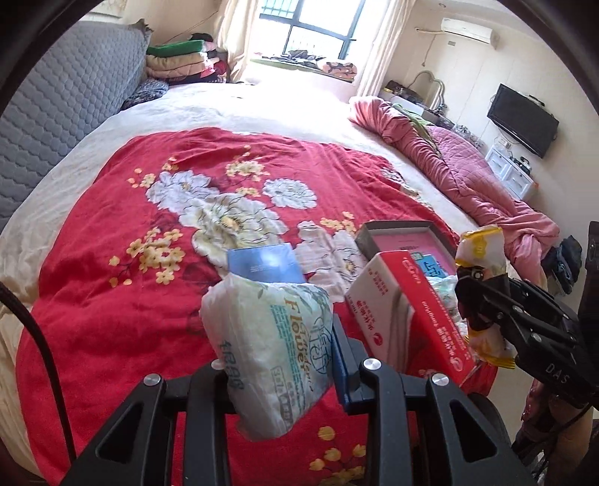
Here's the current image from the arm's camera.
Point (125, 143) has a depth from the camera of 0.450 m.
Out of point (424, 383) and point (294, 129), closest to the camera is point (424, 383).
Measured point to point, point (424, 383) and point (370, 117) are 1.217 m apart.
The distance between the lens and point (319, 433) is 0.185 m.
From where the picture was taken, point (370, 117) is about 0.951 m away.
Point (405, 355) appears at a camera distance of 0.210 m.
